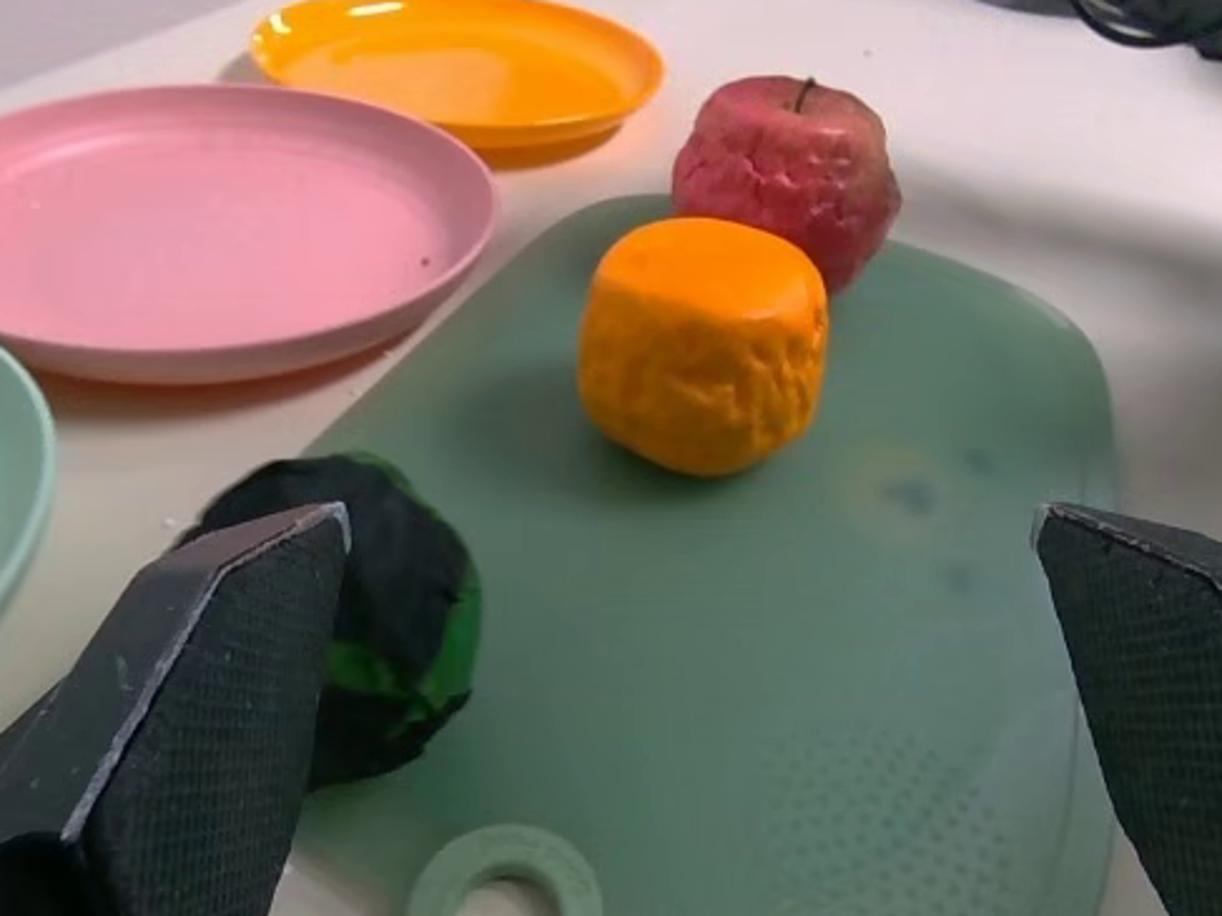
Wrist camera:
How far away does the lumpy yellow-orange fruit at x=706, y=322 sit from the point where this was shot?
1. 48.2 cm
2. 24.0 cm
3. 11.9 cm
2. 24.0 cm
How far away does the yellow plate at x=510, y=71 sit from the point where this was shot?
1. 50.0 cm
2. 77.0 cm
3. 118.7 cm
1. 50.0 cm
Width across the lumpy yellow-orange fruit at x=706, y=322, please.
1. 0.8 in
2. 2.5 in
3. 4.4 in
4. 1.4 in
2. 2.5 in
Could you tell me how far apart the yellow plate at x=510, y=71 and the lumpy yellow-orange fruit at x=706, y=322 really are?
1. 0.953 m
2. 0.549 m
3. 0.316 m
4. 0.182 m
3. 0.316 m
